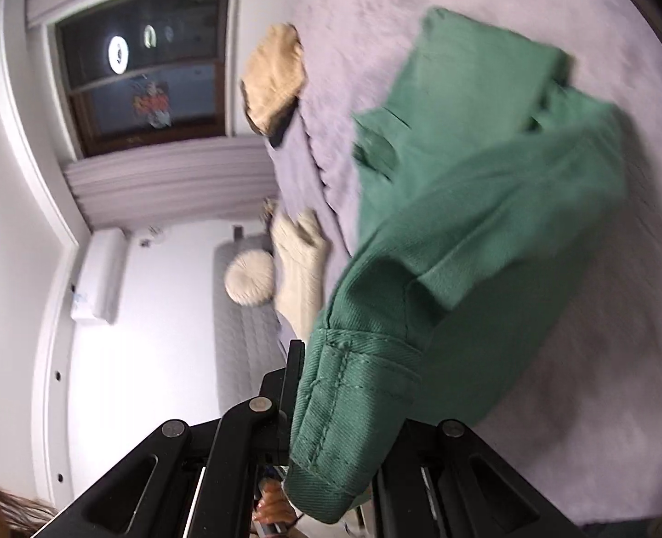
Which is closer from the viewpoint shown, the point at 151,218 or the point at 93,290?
the point at 93,290

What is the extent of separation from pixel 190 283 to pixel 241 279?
0.540 m

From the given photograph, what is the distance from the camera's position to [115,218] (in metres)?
1.935

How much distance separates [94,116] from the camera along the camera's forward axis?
4.595 feet

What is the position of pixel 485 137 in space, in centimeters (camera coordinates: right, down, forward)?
(16.8, -14.2, 24.7)

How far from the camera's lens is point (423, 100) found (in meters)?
0.326

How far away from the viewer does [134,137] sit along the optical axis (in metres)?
1.722

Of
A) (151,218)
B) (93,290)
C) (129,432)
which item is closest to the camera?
(129,432)

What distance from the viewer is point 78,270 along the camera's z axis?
1678mm

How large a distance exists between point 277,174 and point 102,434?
195.3 centimetres

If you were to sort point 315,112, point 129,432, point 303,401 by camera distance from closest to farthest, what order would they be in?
point 303,401 → point 315,112 → point 129,432

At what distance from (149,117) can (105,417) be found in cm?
223.2

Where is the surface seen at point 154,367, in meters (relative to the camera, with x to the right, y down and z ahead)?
(-1.137, 0.640, 1.490)

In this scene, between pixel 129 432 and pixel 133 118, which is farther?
pixel 133 118

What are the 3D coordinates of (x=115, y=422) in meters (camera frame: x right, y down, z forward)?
(-1.335, 0.963, 1.182)

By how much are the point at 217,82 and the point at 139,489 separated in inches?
89.59

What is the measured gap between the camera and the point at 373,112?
40.9 centimetres

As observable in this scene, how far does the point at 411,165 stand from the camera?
15.37 inches

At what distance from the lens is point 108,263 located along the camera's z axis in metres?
1.724

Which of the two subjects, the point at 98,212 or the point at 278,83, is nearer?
the point at 278,83

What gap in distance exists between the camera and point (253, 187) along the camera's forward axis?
2.213 meters

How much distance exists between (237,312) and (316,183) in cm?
117.9

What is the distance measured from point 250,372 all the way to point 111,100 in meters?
2.272
